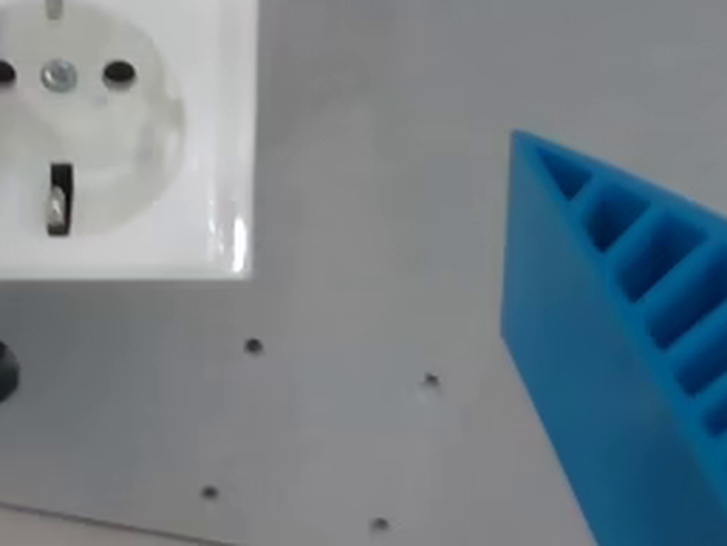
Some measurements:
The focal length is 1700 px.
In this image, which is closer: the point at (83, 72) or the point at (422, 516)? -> The point at (83, 72)
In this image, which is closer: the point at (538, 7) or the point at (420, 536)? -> The point at (538, 7)
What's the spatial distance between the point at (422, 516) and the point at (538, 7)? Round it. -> 11 cm
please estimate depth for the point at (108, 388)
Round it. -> 34 cm
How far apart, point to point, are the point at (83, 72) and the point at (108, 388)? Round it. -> 9 cm
